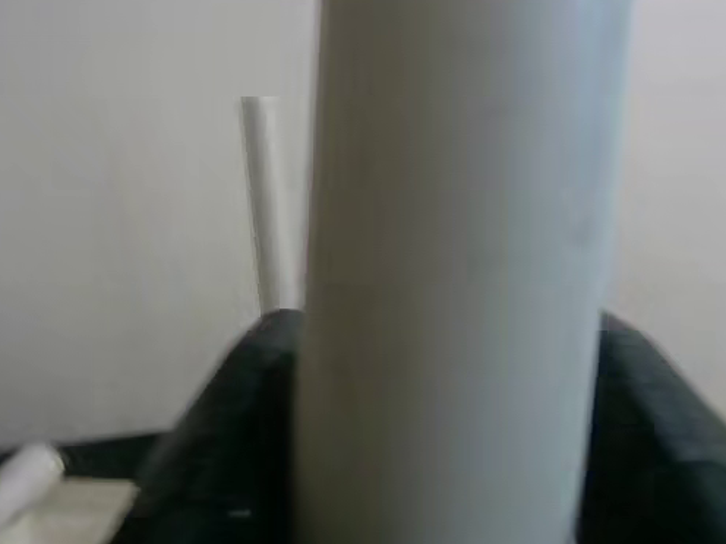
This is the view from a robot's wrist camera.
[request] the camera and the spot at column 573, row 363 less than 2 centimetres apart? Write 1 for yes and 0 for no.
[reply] 0
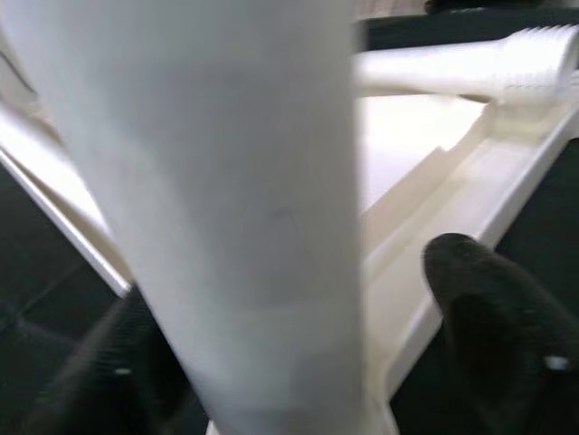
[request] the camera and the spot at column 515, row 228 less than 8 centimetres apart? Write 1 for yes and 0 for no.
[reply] 0
